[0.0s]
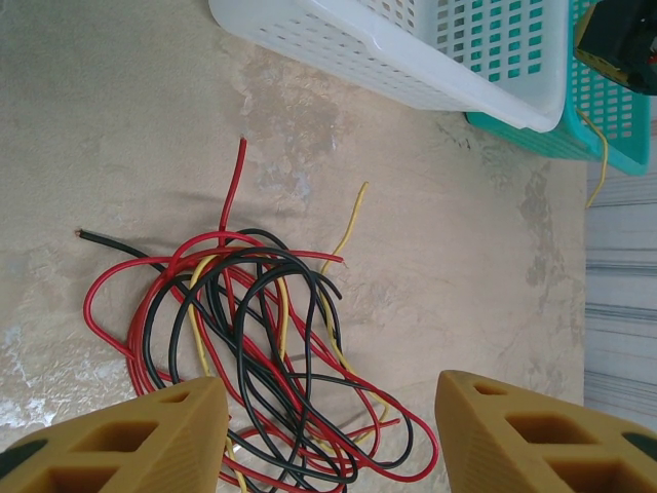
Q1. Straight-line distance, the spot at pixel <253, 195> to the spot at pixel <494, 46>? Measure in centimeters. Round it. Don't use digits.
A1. Twenty-three centimetres

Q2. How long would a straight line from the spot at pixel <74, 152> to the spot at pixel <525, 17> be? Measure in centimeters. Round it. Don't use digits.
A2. Thirty-two centimetres

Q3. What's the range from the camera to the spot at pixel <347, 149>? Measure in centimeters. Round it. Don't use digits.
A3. Twenty-nine centimetres

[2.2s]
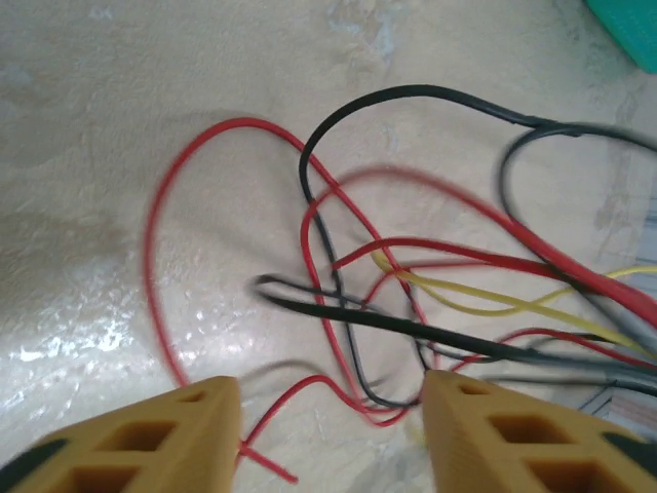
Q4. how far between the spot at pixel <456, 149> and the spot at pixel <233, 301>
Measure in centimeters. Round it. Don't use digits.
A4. Fifteen centimetres

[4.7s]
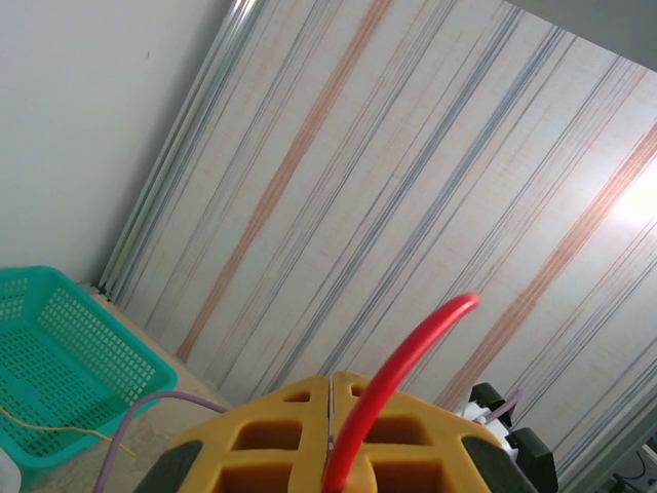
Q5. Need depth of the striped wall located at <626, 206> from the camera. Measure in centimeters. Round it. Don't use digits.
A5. Sixty-six centimetres

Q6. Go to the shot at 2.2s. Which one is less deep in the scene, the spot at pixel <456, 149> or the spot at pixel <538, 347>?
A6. The spot at pixel <456, 149>

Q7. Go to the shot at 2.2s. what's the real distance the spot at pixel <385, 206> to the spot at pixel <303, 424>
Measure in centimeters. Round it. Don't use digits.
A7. Eleven centimetres

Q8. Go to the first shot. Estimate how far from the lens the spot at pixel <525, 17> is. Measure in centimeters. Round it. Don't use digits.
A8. Thirty centimetres

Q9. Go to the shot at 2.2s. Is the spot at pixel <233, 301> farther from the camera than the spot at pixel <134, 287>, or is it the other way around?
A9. The spot at pixel <233, 301>

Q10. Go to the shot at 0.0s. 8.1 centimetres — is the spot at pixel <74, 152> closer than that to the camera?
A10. No

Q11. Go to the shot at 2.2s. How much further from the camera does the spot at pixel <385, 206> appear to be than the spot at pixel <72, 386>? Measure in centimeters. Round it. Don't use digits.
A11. Eight centimetres

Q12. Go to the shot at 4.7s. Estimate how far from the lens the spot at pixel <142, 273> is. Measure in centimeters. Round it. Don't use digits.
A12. Ninety-six centimetres

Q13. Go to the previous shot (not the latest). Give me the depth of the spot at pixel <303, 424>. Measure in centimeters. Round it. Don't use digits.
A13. Nineteen centimetres

